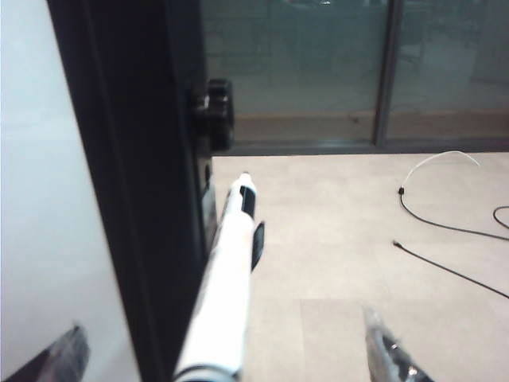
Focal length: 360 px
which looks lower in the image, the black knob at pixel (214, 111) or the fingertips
the fingertips
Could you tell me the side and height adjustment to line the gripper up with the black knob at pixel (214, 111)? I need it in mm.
5 mm left and 45 mm up
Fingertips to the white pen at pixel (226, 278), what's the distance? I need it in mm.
20 mm
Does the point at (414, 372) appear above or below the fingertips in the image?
below
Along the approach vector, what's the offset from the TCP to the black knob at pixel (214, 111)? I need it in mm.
42 mm
